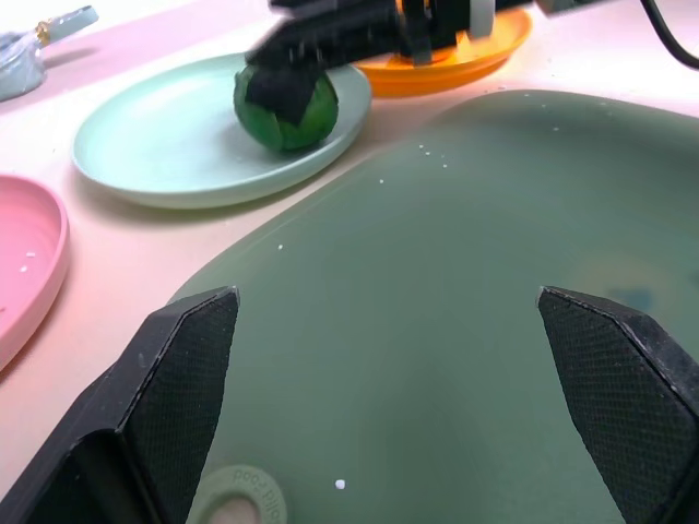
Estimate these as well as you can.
### For this image, is the camera closer to point (162, 316) or not, when compared with point (73, 99)?
Yes

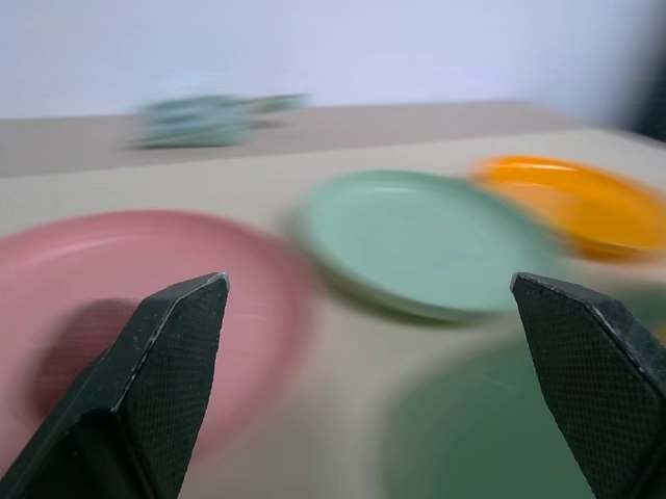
### For this image, is the camera closer to point (26, 359) or not, when compared with point (602, 351)?
No

